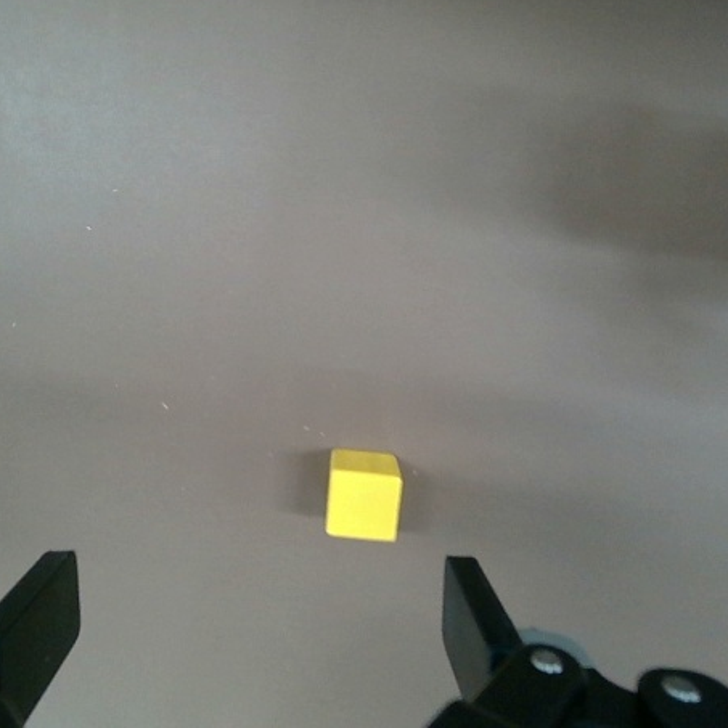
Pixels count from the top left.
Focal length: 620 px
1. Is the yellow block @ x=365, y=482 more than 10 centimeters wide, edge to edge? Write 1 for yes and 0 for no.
0
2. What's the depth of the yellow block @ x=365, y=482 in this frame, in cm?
43.5
